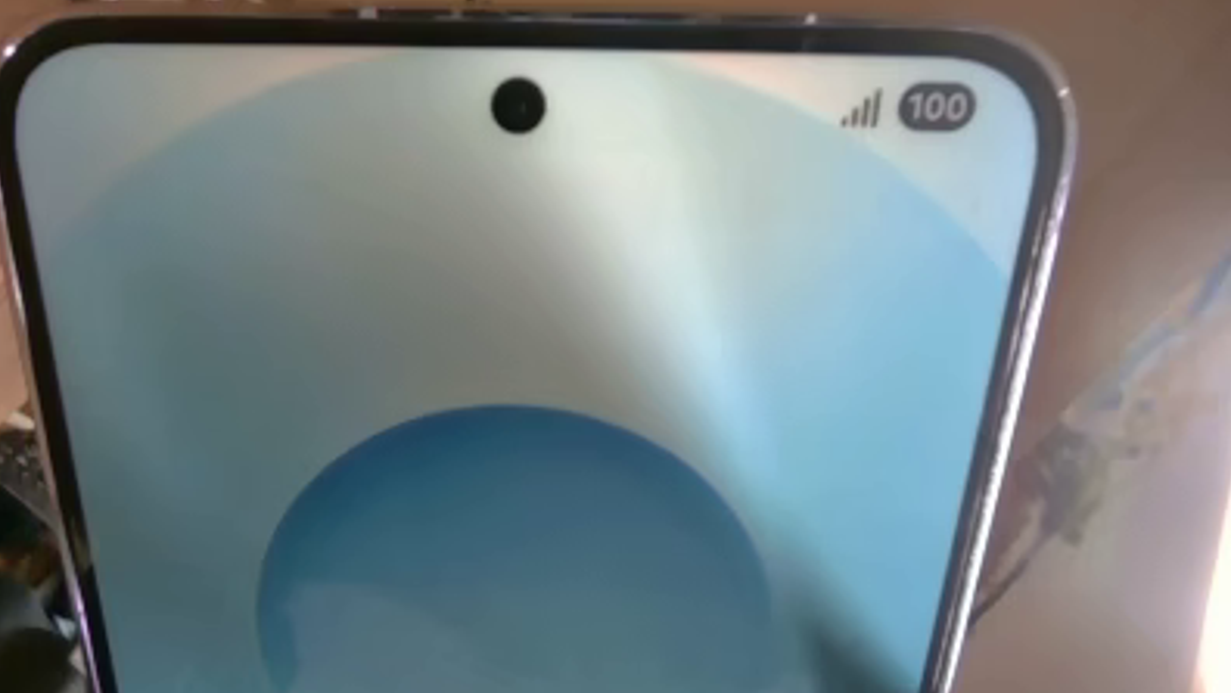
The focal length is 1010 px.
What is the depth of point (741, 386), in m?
0.072
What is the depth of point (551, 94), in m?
0.065
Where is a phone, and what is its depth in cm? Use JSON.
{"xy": [533, 299], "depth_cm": 7.0}
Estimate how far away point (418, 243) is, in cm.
6.9
